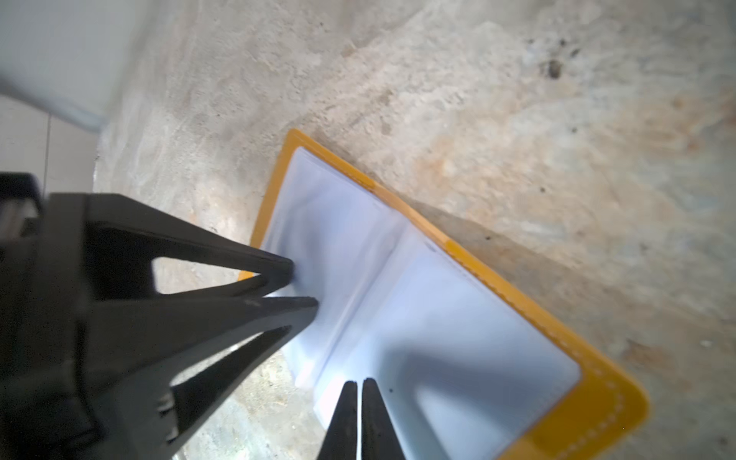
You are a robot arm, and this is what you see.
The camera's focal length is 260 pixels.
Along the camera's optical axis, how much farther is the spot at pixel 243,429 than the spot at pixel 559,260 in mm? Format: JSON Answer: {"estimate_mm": 96}
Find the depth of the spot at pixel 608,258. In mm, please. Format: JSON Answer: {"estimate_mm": 78}
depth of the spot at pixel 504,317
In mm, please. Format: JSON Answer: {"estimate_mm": 91}
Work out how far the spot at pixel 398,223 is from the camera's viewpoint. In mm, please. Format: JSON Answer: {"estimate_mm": 114}
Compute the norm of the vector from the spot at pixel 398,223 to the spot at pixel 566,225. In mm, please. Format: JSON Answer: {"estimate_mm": 58}
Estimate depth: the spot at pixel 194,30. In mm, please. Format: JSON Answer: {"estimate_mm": 231}
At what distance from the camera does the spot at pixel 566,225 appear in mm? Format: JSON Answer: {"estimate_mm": 83}
